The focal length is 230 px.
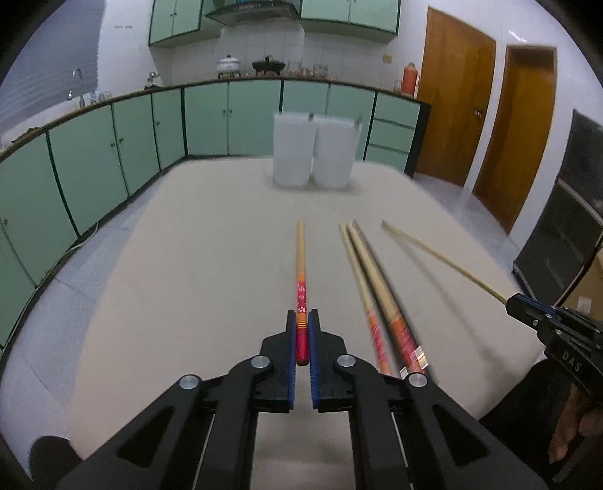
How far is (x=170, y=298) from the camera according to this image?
20.0cm

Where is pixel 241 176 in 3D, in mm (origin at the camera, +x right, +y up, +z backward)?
(-116, 155, -418)

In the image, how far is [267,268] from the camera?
24.5cm

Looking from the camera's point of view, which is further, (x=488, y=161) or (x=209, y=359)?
(x=488, y=161)

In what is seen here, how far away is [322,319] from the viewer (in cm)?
20.3

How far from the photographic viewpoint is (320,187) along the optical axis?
1.340ft

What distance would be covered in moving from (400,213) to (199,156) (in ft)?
7.067

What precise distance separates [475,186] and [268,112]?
238.1 cm

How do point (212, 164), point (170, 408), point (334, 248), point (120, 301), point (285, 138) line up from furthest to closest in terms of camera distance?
point (212, 164) → point (285, 138) → point (334, 248) → point (120, 301) → point (170, 408)

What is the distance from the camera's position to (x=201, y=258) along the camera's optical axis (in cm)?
24.6

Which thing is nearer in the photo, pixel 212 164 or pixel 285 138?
pixel 285 138

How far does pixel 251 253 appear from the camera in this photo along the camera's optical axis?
0.853ft

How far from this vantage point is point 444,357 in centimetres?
17.4

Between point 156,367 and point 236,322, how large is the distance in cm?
8.3

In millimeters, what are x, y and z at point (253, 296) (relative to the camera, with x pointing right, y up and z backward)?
(-45, -38, -216)

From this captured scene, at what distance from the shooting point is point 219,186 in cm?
38.2

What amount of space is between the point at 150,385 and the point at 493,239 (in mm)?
2094
